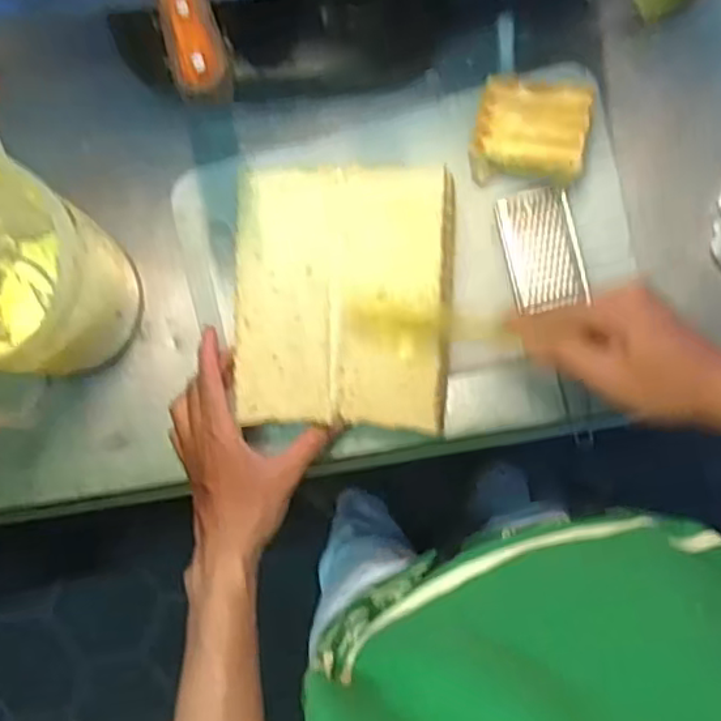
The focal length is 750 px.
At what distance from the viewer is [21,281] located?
609 millimetres

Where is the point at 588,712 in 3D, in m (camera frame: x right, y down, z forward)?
(0.081, 0.125, 0.249)

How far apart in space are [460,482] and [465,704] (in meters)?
0.97

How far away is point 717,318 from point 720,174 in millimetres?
100

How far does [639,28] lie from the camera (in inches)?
23.79

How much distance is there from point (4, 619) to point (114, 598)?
221 mm

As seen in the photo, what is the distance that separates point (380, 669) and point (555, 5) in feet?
1.60

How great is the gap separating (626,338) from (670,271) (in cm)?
15.4

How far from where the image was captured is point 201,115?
0.60 m

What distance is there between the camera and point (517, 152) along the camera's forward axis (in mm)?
555

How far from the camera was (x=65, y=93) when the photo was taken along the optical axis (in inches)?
23.67

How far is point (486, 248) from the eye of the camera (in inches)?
22.88

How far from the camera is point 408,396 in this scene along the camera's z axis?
0.54 metres

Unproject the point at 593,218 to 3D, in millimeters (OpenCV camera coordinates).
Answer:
(168, -94, 575)

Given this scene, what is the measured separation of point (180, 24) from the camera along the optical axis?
17.18 inches

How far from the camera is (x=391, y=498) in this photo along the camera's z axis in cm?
126.5

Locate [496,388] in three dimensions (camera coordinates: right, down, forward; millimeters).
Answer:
(103, 28, 578)
